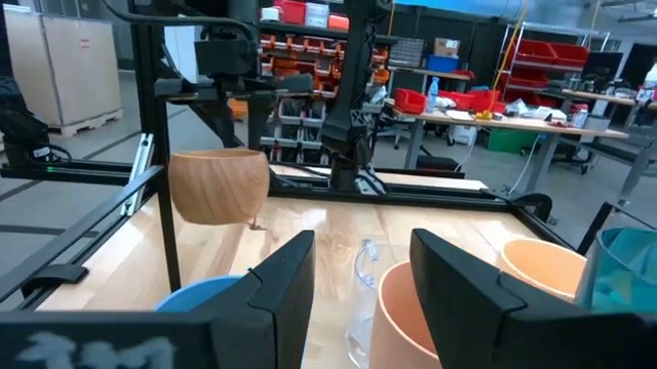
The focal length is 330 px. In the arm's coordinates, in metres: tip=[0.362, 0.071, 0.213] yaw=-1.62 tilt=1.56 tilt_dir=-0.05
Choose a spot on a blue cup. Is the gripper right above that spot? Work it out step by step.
Blue cup: at (190, 296)
Spot straight below the gripper: below the picture
Gap right in the picture: about -0.084 m
Gap up in the picture: about 0.057 m
Picture right, in the arm's axes = (cos(yaw), sin(yaw)) = (cos(-1.62), sin(-1.62)) = (-0.049, -0.999)
Picture up, in the arm's axes = (-sin(yaw), cos(yaw)) = (0.999, -0.049)
Move = gap right * picture right + gap up * picture up = -0.084 * (-0.049, -0.999) + 0.057 * (0.999, -0.049) = (0.061, 0.081) m
Goal = tip + move = (0.362, 0.071) + (0.061, 0.081) = (0.423, 0.152) m
Length of the move = sqrt(0.061^2 + 0.081^2) = 0.101 m
Lined up (within 0.02 m)? 0.101 >= 0.02, so no
